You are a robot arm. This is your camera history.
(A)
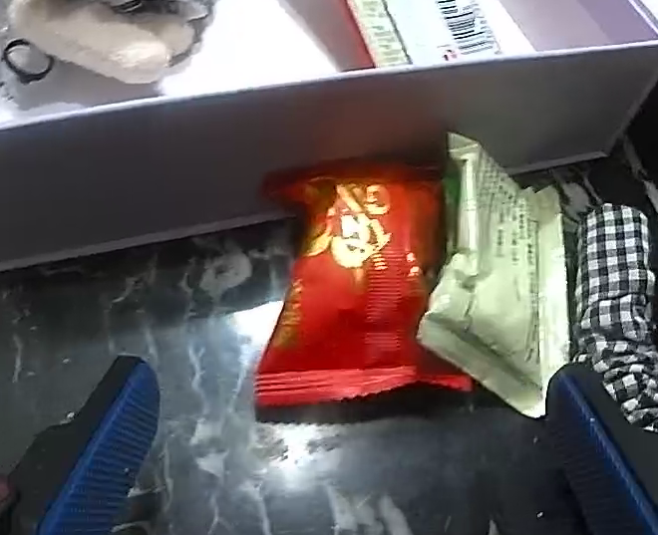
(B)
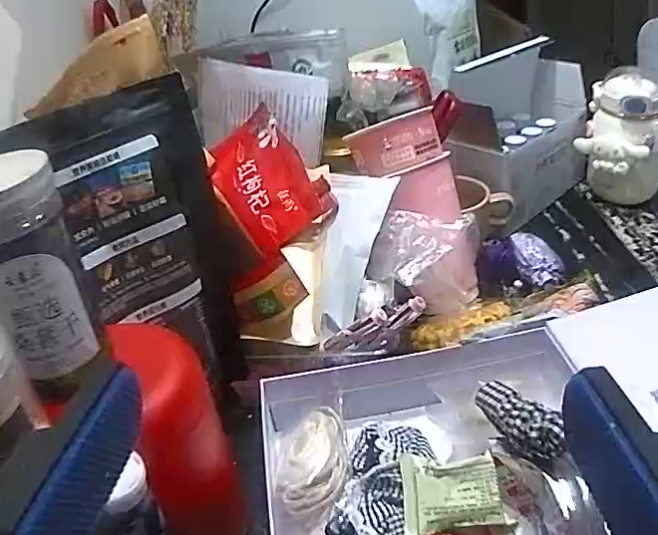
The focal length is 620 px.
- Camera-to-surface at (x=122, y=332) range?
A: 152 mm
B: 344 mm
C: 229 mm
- B
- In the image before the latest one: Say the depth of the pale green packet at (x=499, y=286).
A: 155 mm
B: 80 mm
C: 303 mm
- A
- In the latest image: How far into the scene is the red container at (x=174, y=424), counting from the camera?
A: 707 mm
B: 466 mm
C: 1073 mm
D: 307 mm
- D
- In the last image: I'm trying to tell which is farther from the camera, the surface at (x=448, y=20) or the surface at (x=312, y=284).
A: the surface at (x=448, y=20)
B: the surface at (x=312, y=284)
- A
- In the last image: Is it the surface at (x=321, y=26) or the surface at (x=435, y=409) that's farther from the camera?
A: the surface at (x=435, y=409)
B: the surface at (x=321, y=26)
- B
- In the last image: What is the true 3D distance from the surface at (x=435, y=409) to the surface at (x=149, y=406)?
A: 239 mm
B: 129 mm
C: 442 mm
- A
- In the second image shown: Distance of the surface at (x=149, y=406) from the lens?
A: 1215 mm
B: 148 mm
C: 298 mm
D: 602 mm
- C
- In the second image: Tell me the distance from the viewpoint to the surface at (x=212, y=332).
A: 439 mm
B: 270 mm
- A
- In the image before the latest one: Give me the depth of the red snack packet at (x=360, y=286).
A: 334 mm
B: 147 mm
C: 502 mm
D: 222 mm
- B
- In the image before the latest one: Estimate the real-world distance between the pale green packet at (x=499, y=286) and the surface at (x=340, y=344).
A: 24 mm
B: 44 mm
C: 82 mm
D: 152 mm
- B
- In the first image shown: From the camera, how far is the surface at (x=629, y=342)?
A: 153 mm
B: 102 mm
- A
